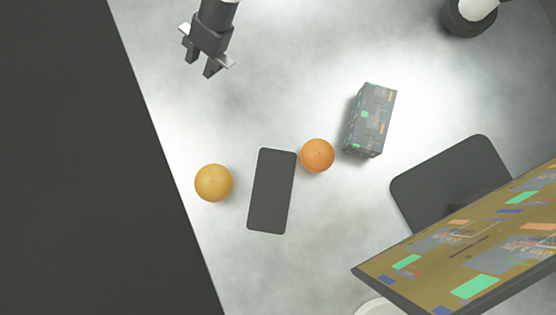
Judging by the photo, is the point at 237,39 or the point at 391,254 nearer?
the point at 391,254

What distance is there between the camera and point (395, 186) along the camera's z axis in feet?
2.566

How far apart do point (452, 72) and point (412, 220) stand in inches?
11.97

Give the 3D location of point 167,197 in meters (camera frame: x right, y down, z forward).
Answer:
(-0.379, 0.136, 1.427)

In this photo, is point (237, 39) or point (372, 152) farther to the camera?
point (237, 39)

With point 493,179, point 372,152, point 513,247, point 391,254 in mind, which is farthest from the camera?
point 493,179

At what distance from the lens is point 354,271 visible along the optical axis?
1.990ft

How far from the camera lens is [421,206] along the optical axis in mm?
779

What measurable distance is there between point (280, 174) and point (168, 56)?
318mm

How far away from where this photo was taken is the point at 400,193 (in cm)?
78.1

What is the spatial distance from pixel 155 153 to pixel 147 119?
0.409 feet

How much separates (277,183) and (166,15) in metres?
0.399

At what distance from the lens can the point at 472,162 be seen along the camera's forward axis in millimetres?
792

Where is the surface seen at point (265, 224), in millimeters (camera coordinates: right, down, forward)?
(-24, 123, 769)

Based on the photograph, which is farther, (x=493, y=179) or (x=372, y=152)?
(x=493, y=179)

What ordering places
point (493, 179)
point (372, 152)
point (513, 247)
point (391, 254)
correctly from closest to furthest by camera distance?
point (513, 247) → point (391, 254) → point (372, 152) → point (493, 179)

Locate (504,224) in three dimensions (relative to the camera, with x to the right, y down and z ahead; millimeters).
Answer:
(252, 74, 464)

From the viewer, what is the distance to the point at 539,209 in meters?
0.450

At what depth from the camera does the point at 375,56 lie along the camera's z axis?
0.825 metres

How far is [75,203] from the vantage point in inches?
55.76

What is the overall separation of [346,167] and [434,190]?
17.0cm

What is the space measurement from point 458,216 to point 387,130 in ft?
0.653

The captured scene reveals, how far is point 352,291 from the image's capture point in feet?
2.511
